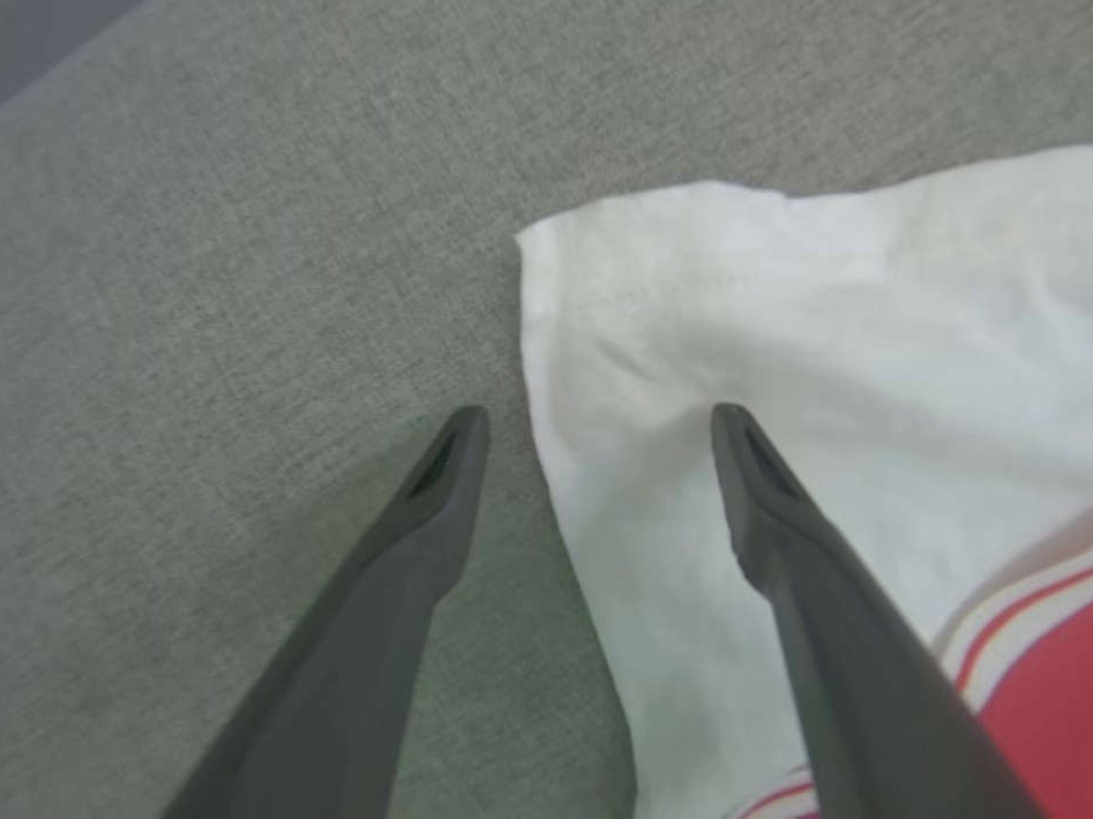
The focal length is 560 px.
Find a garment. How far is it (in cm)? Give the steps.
Location: (955, 324)
Edges: (840, 195), (979, 705)
Span in pixels = √((979 − 840)² + (705 − 195)²) = 529 px
True span ≈ 10.7 cm
Depth = focal length × true span ÷ span in pixels = 560 × 10.7 ÷ 529 = 11.3 cm
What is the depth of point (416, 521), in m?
0.078
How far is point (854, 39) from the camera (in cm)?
10.8
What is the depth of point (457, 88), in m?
0.106
